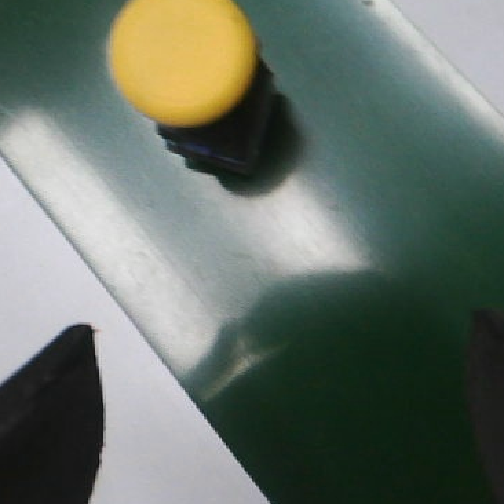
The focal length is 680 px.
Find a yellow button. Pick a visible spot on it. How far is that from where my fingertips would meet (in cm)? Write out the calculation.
Where the fingertips would meet: pixel (295, 371), depth: about 11.7 cm
Yellow button: pixel (182, 48), depth: about 17.2 cm
Ahead = object depth - fingertip depth = 17.2 - 11.7 = 5.5 cm
Right of the fingertips: about -2.7 cm
Down from the fingertips: about -6.7 cm
Straight-line distance = sqrt(ahead^2 + right^2 + down^2) = sqrt(5.5^2 + (-2.7)^2 + (-6.7)^2) = 9.1 cm
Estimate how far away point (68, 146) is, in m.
0.251
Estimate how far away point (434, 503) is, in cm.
22.1
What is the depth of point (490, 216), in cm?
23.4
